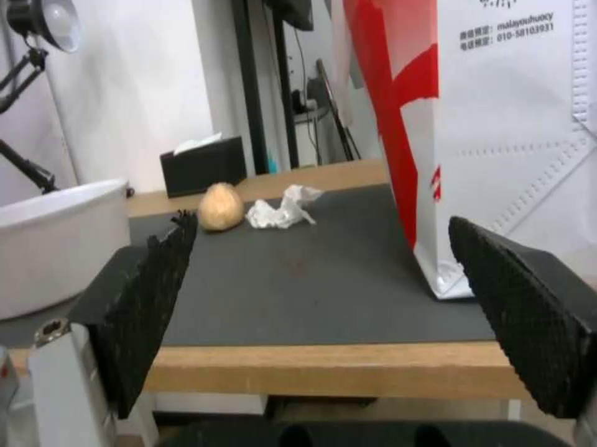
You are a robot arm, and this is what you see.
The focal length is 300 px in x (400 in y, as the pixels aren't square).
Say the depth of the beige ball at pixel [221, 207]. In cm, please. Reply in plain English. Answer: About 51.9 cm from the camera.
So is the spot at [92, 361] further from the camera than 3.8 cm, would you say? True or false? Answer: True.
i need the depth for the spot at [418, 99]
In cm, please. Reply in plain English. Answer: I'd say 25.6 cm.
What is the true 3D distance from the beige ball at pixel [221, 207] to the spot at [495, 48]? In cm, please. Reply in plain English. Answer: 41.5 cm or so.
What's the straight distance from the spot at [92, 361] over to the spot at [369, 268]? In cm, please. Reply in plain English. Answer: Just about 30.3 cm.
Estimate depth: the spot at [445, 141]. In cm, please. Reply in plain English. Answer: That's 24.6 cm.
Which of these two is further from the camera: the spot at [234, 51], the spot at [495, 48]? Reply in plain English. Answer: Farther: the spot at [234, 51]
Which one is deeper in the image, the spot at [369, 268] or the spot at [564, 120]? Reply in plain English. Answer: I think the spot at [369, 268].
